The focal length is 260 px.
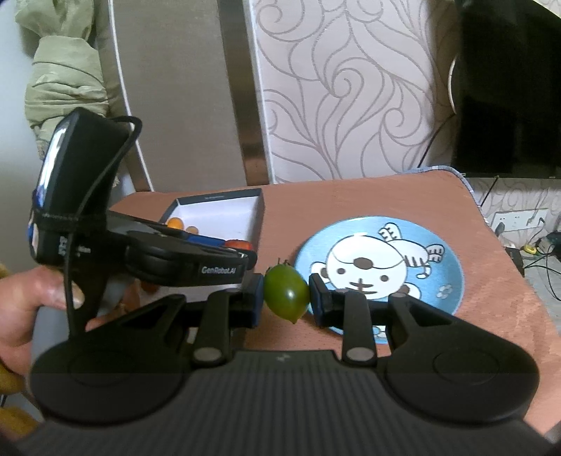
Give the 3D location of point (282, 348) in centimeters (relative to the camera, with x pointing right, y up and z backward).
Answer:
(-0.3, -13.5, -24.3)

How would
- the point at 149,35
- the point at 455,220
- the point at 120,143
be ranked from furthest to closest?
the point at 149,35 → the point at 455,220 → the point at 120,143

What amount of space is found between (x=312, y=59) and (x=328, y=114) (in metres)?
0.139

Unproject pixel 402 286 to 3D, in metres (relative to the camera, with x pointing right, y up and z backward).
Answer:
(0.142, -0.085, -0.284)

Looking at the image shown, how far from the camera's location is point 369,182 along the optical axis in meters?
0.525

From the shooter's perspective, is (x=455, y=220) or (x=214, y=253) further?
(x=455, y=220)

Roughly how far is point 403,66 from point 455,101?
5.75 inches

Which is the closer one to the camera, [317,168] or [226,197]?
[226,197]

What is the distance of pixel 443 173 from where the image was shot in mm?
538

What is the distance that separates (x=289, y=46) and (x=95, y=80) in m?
0.472

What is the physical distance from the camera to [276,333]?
25.9 centimetres

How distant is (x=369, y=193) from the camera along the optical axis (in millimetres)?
488

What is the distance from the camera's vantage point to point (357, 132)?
0.594 m

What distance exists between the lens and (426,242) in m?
0.316

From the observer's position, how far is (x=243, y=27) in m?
0.420

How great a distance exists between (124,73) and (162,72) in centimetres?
11.5

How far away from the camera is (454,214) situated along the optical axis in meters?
0.399

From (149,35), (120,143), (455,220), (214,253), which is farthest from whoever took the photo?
(149,35)

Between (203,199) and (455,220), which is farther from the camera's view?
(203,199)

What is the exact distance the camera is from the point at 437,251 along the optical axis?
0.299 metres

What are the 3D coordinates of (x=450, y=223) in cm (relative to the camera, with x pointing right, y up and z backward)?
(28.2, -1.3, -38.0)

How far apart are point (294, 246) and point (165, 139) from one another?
433mm

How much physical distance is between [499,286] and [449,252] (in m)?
0.096
